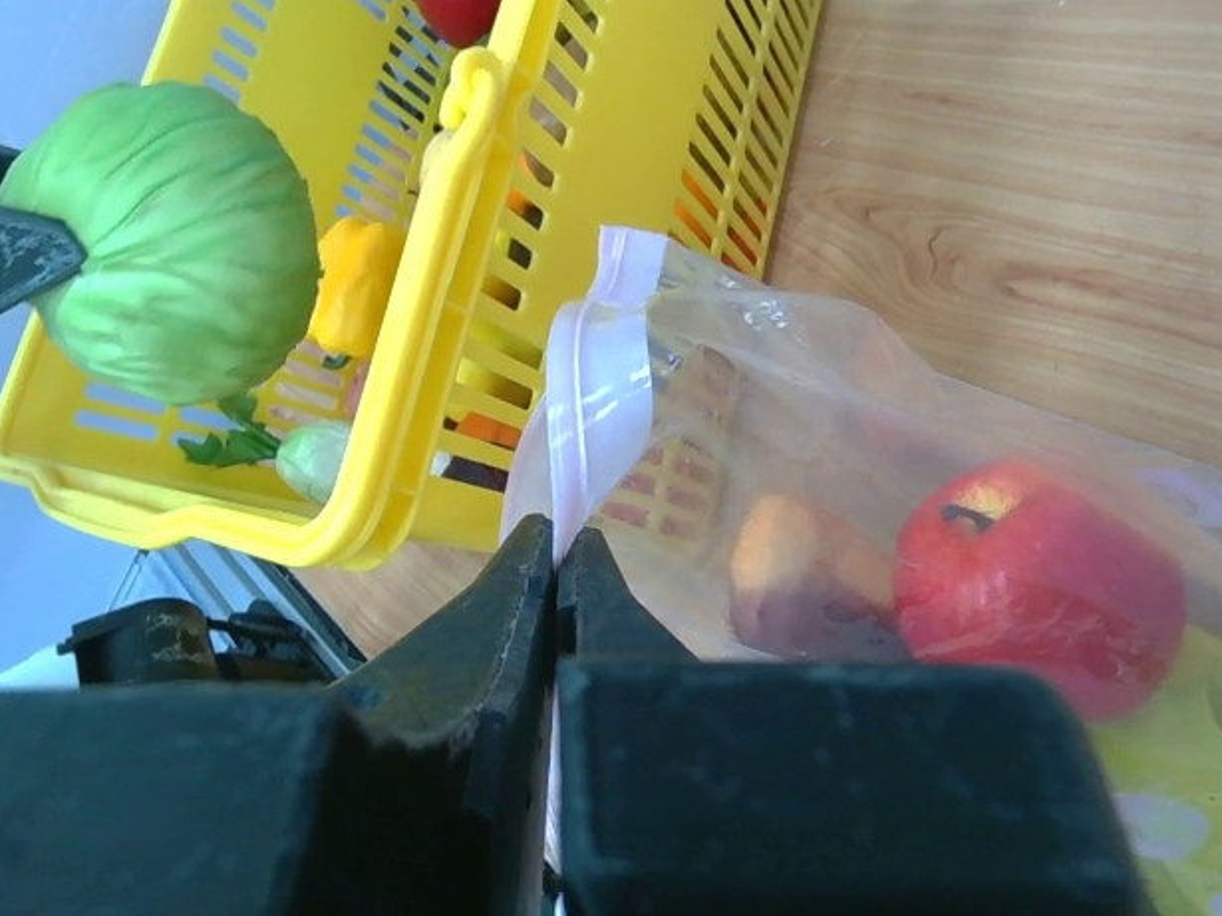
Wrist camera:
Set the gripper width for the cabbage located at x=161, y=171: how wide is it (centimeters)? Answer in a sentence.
The real-world width of the cabbage located at x=161, y=171 is close to 7.2 centimeters.
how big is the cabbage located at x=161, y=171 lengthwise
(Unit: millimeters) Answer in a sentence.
Measured end to end, the cabbage located at x=161, y=171 is approximately 101 millimeters.
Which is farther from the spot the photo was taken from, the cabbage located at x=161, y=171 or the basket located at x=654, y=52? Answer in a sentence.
In this photo, of the cabbage located at x=161, y=171 and the basket located at x=654, y=52, the more distant one is the basket.
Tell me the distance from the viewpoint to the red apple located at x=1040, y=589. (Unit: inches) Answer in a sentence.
The red apple located at x=1040, y=589 sits 9.4 inches from the camera.
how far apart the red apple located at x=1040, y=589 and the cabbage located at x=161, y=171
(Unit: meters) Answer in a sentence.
Between the red apple located at x=1040, y=589 and the cabbage located at x=161, y=171, the distance is 0.281 meters.
